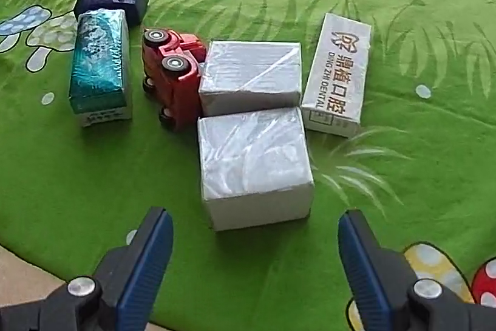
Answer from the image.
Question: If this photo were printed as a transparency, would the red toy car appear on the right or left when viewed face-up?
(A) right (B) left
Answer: (B)

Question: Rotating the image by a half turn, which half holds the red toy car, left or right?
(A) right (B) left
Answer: (A)

